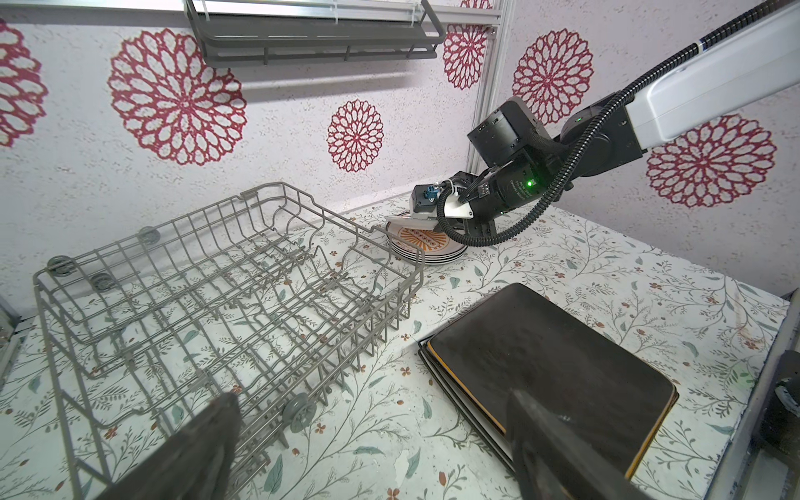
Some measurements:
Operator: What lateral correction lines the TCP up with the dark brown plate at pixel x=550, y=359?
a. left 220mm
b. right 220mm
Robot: b
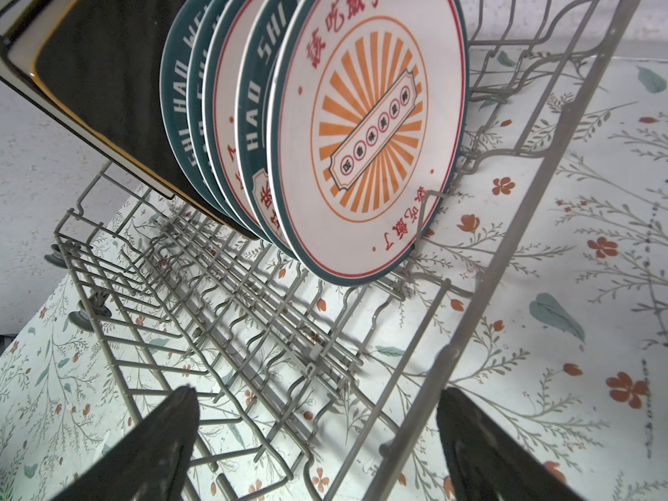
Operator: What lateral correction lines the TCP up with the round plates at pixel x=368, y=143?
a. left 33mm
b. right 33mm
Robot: b
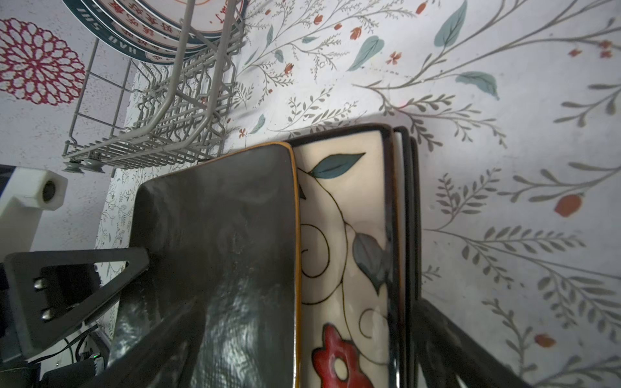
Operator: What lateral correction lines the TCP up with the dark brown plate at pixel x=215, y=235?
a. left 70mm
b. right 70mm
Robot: a
